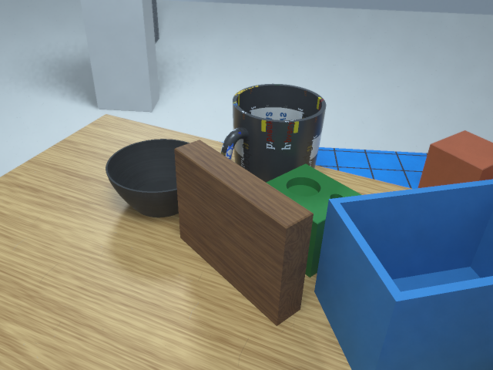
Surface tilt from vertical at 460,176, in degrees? Around 0°
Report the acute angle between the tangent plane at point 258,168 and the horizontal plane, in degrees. Around 87°
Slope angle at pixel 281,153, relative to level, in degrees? Around 87°
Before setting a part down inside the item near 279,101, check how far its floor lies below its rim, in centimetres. Around 8.6 cm
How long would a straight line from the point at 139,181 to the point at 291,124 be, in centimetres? Around 16.7 cm
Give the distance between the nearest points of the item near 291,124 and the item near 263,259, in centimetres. Around 2.5 cm
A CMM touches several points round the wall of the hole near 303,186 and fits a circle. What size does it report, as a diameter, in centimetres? Around 2.8 cm
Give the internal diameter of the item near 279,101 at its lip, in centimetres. Around 7.7 cm
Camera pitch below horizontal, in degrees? Around 34°
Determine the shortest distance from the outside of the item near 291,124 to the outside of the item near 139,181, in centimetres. Around 1.2 cm
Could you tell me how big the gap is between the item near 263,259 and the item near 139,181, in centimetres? Around 1.1 cm
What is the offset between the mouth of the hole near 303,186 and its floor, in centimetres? Around 0.8 cm
